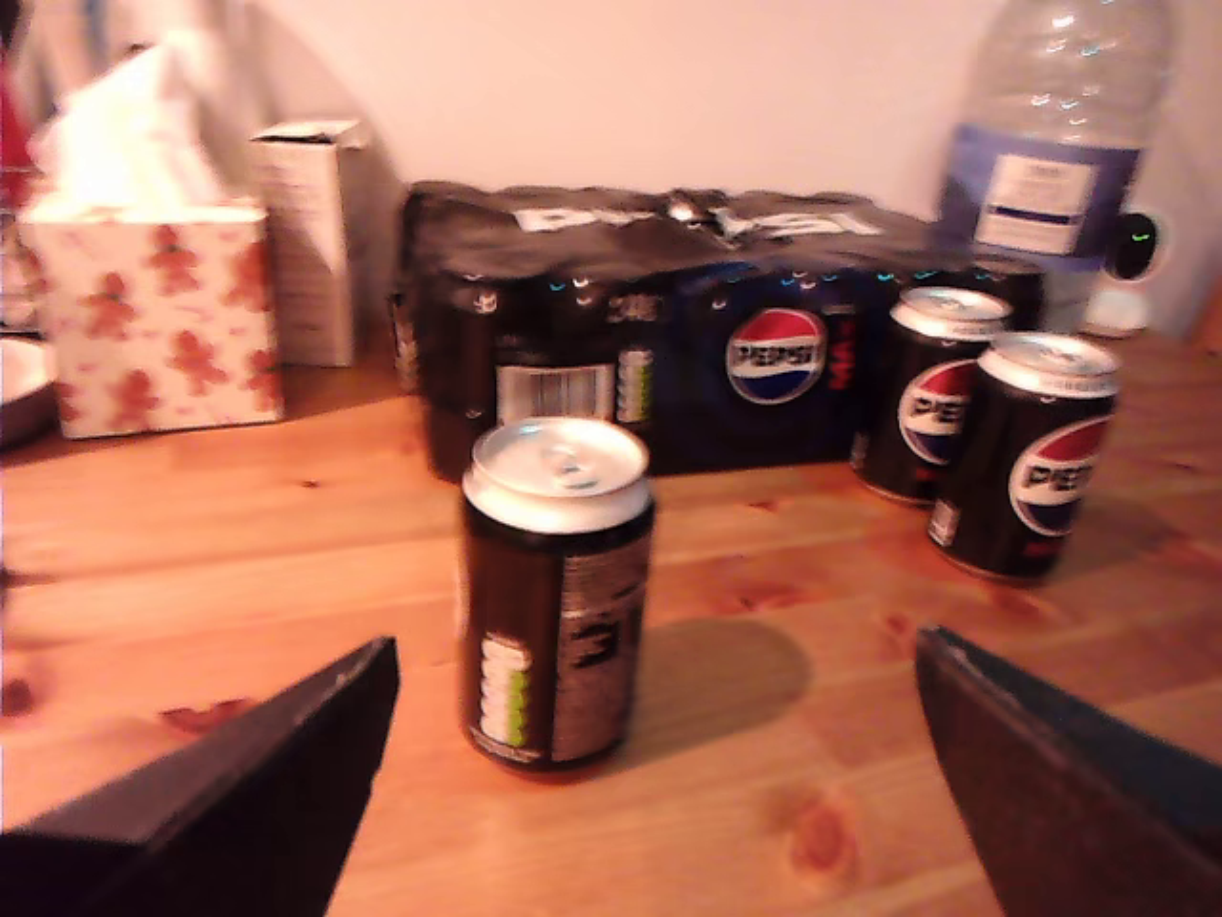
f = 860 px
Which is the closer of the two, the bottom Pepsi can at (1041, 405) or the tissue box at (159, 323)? bottom Pepsi can
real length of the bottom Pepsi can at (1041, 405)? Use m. 0.125
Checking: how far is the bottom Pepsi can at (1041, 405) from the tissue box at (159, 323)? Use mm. 458
